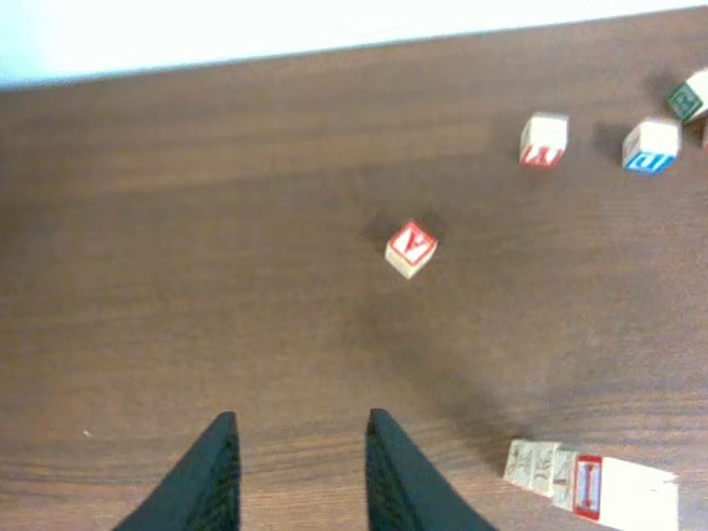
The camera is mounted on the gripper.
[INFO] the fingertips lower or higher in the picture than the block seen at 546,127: Lower
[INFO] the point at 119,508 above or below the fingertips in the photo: Below
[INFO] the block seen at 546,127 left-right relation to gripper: Right
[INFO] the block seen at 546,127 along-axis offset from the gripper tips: 37.1 cm
